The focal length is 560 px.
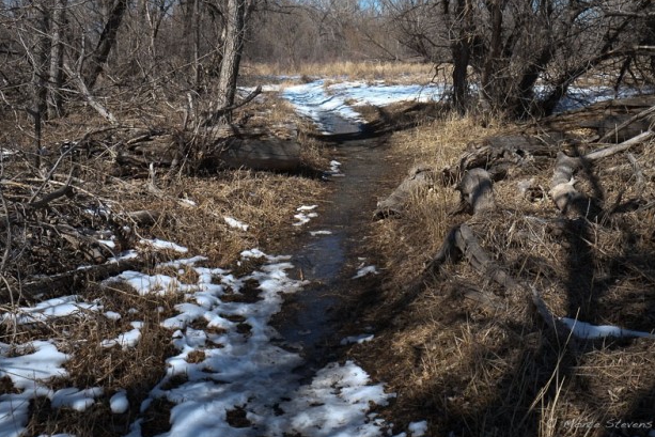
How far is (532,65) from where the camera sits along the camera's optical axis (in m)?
9.32

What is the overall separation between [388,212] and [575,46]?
419 centimetres

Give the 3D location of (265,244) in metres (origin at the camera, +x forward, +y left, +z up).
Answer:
(6.40, 0.71, -0.29)

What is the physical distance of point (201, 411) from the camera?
332 cm

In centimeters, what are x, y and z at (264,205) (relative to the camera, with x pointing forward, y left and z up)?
(736, 83, 17)

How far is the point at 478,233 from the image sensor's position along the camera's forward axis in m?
4.86

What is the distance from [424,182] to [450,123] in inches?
175

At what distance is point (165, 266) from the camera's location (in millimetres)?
5219

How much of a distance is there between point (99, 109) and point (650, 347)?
266 inches

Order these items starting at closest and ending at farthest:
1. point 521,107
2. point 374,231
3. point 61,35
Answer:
point 374,231 → point 61,35 → point 521,107

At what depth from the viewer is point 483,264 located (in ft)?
14.4

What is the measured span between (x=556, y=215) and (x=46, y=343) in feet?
14.1

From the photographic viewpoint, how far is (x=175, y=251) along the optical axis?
5.68 m

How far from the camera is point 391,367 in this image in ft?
12.4

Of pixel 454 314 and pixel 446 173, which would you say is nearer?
pixel 454 314

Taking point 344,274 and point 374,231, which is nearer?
point 344,274

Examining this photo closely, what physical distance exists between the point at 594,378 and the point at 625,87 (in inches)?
383

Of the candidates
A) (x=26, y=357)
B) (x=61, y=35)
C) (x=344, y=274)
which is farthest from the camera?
(x=61, y=35)

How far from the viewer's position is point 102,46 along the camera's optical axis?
1153 centimetres

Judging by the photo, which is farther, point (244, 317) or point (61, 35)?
point (61, 35)

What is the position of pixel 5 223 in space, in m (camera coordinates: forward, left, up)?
(4.24, 2.45, -0.04)

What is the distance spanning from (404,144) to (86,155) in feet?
21.0

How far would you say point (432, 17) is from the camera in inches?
465
